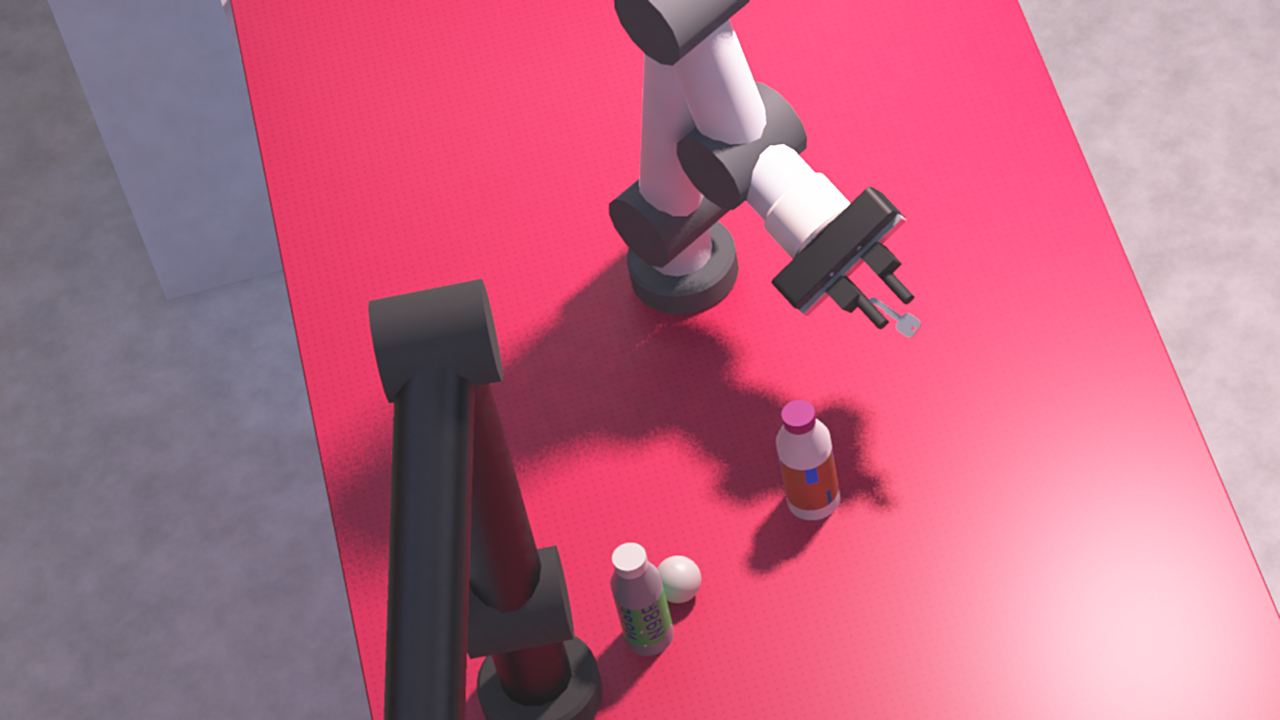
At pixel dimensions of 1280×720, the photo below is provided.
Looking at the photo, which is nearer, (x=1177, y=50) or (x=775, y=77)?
(x=775, y=77)

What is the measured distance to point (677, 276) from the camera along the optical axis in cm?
327.4

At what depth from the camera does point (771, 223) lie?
9.985 ft

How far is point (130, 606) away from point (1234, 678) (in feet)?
5.50

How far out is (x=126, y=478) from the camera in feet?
14.04

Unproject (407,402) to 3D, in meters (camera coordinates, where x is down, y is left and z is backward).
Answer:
(0.033, 0.183, -2.629)

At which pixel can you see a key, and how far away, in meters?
[902, 320], 3.025 meters

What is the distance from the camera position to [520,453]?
10.524 feet

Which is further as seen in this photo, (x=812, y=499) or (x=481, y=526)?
(x=812, y=499)

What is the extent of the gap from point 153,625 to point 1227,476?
1.32 metres

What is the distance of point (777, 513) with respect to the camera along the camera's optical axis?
311.7 centimetres

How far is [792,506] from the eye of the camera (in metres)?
3.10

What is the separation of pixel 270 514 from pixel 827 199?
1.38 m

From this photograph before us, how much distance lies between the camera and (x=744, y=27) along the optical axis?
352.6cm

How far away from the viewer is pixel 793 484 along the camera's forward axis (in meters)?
3.07

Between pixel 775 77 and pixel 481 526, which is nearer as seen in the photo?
pixel 481 526

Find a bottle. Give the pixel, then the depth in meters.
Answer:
(640, 601), 2.972 meters

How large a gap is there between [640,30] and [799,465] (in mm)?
424

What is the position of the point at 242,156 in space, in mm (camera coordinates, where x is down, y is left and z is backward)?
(-261, 510, -4293)
